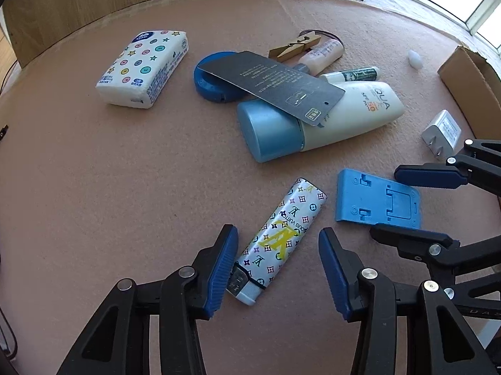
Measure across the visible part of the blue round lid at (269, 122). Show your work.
Actual span: about 3.6 cm
Edges: (262, 100), (280, 156)
Span in pixels = sqrt((280 - 262)^2 + (156 - 100)^2) = 59 px
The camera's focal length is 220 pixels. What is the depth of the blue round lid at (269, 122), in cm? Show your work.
Distance from the camera = focal length * actual span / span in pixels = 220 * 3.6 / 59 = 13.4 cm
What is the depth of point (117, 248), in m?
0.11
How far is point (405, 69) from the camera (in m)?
0.22
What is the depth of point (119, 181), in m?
0.12
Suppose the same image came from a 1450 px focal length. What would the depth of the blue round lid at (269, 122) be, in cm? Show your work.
Distance from the camera = focal length * actual span / span in pixels = 1450 * 3.6 / 59 = 88.5 cm
